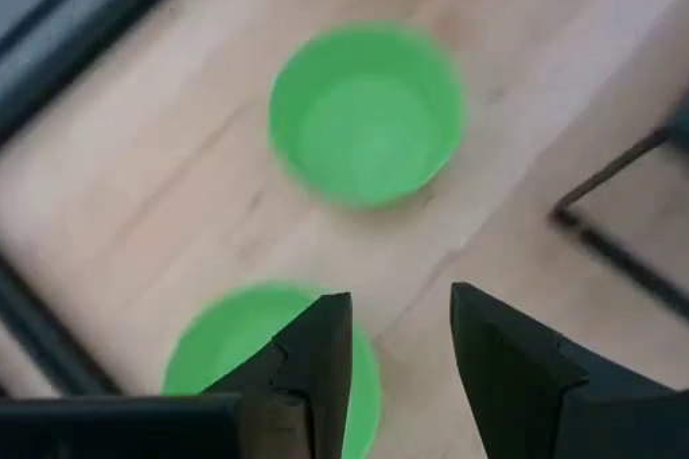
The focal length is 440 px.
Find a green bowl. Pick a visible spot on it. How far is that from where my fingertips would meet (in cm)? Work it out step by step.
Where the fingertips would meet: pixel (396, 298), depth ~ 11.0 cm
Green bowl: pixel (366, 102), depth ~ 31.9 cm
Forward = object depth - fingertip depth = 31.9 - 11.0 = 20.9 cm
Right of the fingertips ~ -0.3 cm
Down from the fingertips ~ -10.6 cm
Straight-line distance = sqrt(forward**2 + right**2 + down**2) = sqrt(20.9**2 + (-0.3)**2 + (-10.6)**2) = 23.4 cm
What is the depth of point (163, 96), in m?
0.333
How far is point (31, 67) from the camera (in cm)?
34.1
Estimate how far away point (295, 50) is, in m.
0.334
